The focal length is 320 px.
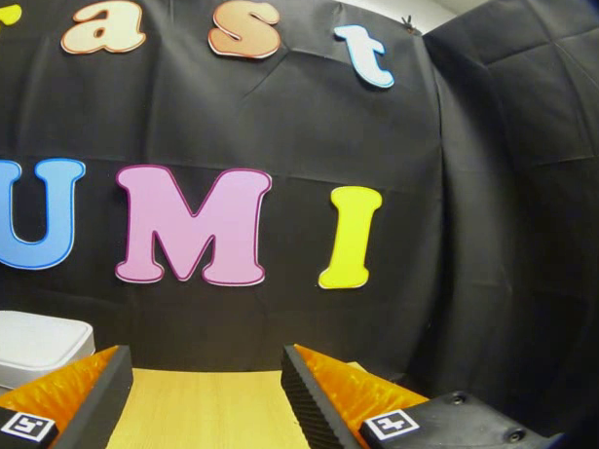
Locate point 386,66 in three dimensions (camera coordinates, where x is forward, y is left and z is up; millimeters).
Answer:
(862, -327, 555)

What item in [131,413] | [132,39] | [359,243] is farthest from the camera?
[359,243]

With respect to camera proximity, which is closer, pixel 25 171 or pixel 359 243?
pixel 25 171

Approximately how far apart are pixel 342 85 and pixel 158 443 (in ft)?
3.45

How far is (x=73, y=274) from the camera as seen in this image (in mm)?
555

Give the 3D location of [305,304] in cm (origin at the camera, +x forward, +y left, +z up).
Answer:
(79.2, -2.4, -23.4)

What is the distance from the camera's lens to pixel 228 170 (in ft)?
2.20

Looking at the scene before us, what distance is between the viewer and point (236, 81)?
2.198 ft

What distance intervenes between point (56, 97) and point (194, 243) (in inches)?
20.27

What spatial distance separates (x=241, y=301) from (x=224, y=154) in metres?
0.40

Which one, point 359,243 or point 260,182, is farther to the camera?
point 359,243

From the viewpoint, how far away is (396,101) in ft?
2.86

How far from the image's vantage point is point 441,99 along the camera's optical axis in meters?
0.96

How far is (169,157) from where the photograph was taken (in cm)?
61.8

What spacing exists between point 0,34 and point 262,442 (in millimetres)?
1297

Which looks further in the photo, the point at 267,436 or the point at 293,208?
the point at 293,208

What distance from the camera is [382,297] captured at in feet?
2.92

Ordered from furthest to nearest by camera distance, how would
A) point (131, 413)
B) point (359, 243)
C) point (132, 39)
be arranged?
point (359, 243) → point (132, 39) → point (131, 413)

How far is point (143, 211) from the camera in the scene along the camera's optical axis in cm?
60.2

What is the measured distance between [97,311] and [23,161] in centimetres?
45.0

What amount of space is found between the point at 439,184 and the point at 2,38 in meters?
1.40

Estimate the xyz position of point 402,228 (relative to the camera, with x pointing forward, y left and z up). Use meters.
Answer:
(0.893, -0.314, -0.014)

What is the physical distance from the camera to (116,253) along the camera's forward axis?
0.59 m
